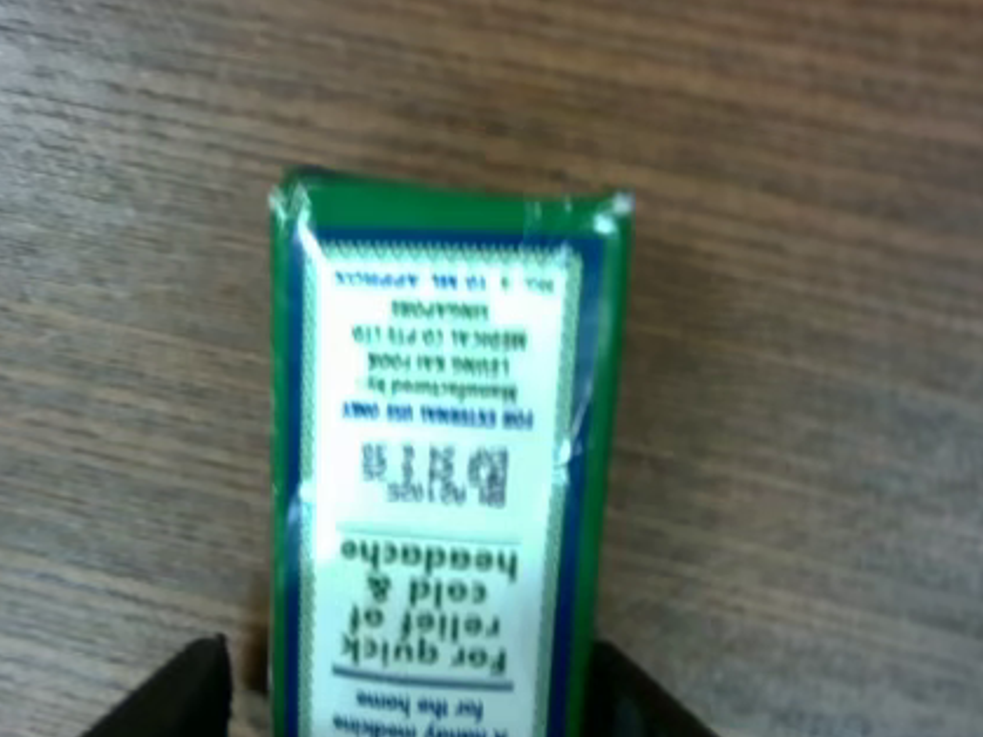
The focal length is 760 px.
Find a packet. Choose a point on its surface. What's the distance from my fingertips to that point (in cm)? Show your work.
Where the fingertips would meet: at (401, 676), depth ≈ 9.5 cm
Packet: at (449, 289), depth ≈ 6.5 cm
Ahead = object depth - fingertip depth = 6.5 - 9.5 = -3.0 cm
Right of the fingertips ≈ 0.4 cm
Down from the fingertips ≈ -4.4 cm
Distance = √(ahead² + right² + down²) = √((-3.0)² + 0.4² + (-4.4)²) = 5.3 cm
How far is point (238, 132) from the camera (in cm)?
9.1
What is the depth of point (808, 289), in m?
0.087
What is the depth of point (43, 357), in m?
0.098
